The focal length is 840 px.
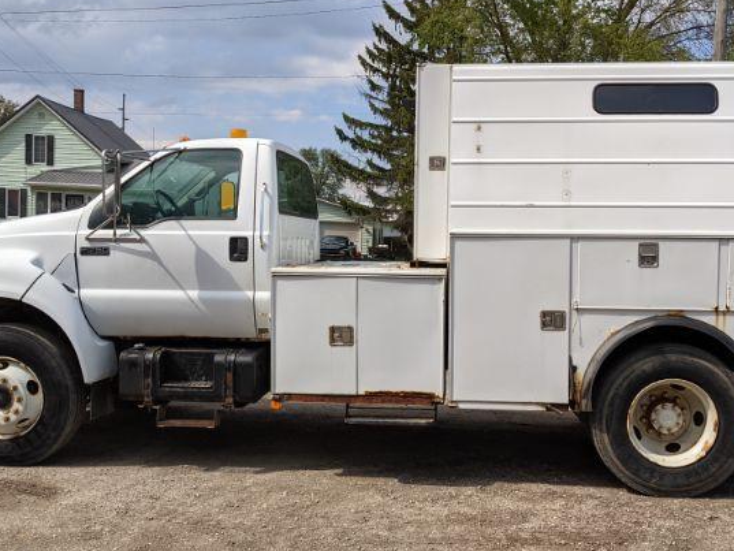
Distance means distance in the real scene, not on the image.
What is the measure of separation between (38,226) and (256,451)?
2497mm

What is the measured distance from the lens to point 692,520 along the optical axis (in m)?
5.28

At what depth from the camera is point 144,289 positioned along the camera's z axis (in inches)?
252

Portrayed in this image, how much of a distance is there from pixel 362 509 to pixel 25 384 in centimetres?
273

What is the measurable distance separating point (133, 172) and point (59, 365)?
1.54 metres

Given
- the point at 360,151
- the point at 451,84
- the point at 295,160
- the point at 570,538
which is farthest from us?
the point at 360,151

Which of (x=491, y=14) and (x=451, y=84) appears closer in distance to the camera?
(x=451, y=84)

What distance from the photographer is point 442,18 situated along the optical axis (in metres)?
24.2

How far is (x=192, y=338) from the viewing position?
21.3 feet

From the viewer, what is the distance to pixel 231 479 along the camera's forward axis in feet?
20.3

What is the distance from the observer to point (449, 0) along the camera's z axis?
83.5ft

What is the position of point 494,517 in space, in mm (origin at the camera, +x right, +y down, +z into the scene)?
(818, 1557, 5355)

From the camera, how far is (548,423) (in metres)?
8.07

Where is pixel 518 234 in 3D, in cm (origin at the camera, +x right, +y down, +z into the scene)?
(102, -28, 562)

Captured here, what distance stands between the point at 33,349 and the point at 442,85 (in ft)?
11.7

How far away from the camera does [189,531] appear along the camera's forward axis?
510cm

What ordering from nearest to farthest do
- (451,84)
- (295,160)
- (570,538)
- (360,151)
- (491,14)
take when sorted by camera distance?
(570,538), (451,84), (295,160), (491,14), (360,151)

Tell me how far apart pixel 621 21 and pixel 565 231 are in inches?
793

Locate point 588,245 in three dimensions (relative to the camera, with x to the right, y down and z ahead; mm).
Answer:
(1480, -200, 5569)

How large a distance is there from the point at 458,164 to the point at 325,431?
3128mm

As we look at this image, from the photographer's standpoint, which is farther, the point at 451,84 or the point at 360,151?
the point at 360,151

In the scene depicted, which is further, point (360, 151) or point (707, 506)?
point (360, 151)

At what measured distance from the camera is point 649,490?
5675 millimetres
